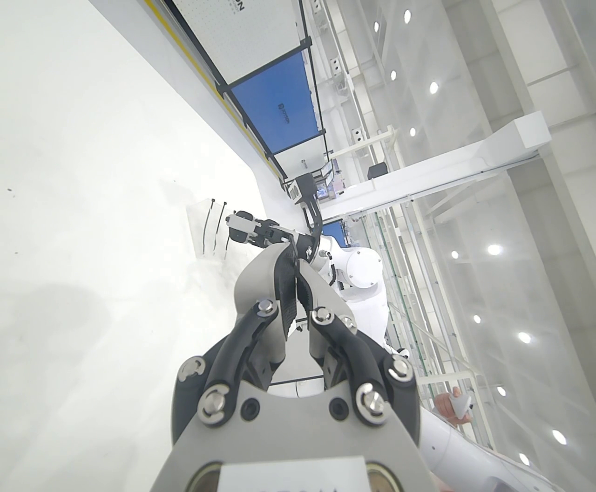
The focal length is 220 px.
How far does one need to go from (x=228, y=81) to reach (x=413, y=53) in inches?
149.53

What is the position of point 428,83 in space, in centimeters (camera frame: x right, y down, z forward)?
(228.5, -304.5, 353.5)

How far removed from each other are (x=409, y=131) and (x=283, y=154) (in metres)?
3.05

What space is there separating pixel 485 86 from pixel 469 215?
1.91 metres

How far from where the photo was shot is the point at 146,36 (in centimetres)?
119.6

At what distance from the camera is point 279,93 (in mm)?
2203

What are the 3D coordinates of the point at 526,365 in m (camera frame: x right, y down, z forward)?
(3.695, 1.669, 3.204)

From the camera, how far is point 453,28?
281.2cm

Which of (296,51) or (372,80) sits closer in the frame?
(296,51)

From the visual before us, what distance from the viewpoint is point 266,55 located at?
5.948 ft

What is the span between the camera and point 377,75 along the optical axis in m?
4.79

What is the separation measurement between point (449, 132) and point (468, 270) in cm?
253.2

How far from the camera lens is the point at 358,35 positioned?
465.0 cm

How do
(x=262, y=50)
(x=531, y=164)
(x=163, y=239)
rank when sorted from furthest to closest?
(x=531, y=164) > (x=262, y=50) > (x=163, y=239)

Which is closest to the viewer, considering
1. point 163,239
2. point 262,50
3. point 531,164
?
point 163,239

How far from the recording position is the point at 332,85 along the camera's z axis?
4814 mm

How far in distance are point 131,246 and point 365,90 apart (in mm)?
6455

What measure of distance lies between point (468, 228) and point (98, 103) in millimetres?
4943

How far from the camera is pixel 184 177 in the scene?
1.186ft

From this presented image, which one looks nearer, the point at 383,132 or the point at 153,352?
the point at 153,352

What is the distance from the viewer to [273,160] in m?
3.24

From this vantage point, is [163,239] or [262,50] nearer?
[163,239]

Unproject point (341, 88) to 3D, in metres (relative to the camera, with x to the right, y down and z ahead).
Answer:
(1.048, -3.960, 4.774)
